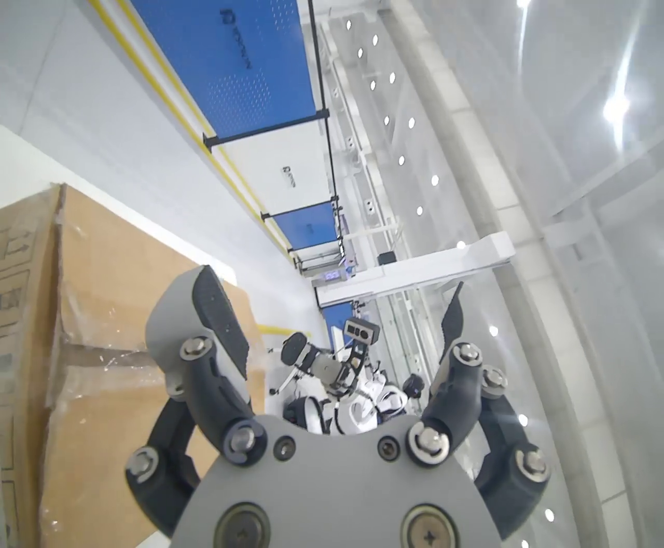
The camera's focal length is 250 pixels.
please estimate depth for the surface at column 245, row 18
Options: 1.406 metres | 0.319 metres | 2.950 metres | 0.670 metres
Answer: 1.406 metres
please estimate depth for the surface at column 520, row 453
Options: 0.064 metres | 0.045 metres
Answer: 0.064 metres
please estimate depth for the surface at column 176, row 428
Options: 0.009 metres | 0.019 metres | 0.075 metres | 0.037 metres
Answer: 0.075 metres
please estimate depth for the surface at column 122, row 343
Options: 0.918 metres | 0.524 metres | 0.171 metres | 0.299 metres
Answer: 0.171 metres
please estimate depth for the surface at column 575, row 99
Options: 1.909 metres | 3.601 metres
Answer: 3.601 metres
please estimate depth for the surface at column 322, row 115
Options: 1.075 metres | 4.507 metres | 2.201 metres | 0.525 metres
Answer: 2.201 metres
